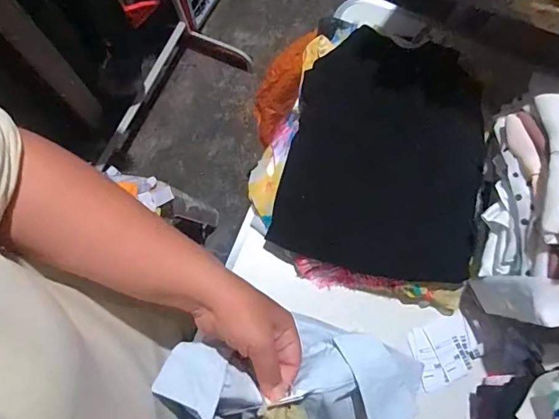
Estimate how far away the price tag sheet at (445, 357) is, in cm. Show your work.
Opposite edges: (421, 374), (482, 346)
Real span: about 8.5 cm
Span in the image = sqrt((482 - 421)^2 + (374 - 346)^2) = 67 px
Focal length: about 420 px
Depth = focal length * real span / span in the image = 420 * 8.5 / 67 = 53.3 cm
